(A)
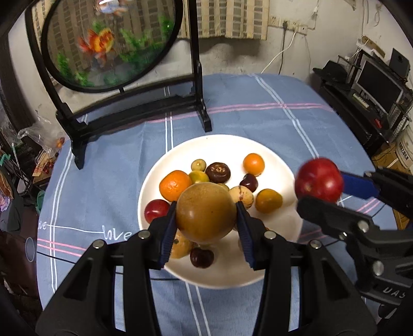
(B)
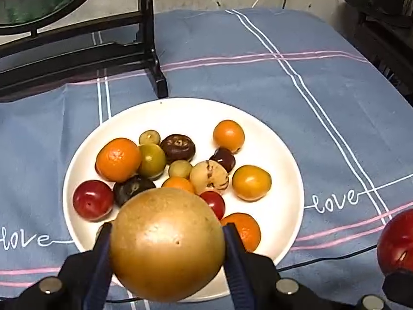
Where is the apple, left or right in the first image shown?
Right.
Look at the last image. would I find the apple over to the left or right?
Right.
